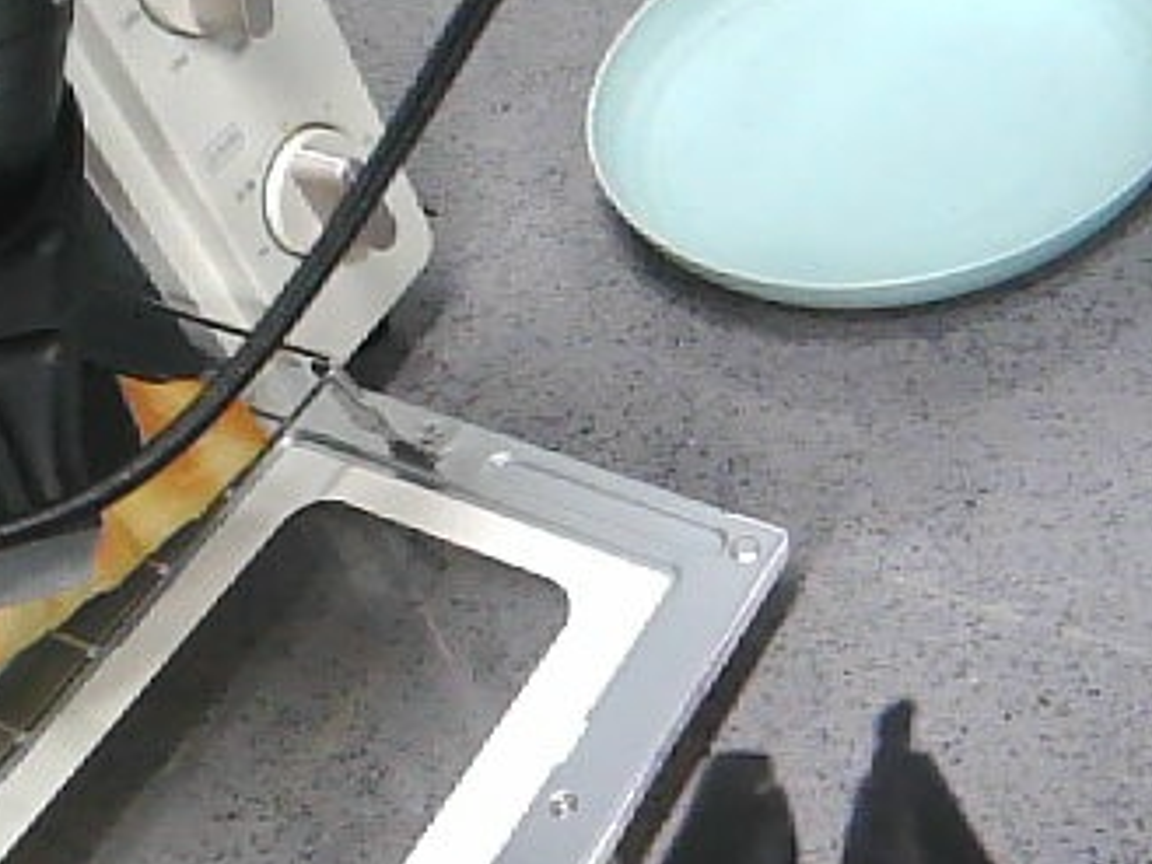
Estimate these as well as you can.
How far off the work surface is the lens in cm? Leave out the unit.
36.0
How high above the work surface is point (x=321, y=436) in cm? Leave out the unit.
3.8
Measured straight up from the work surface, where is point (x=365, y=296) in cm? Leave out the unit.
3.9
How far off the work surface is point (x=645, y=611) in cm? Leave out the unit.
3.3
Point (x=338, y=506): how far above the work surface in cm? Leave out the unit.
3.4
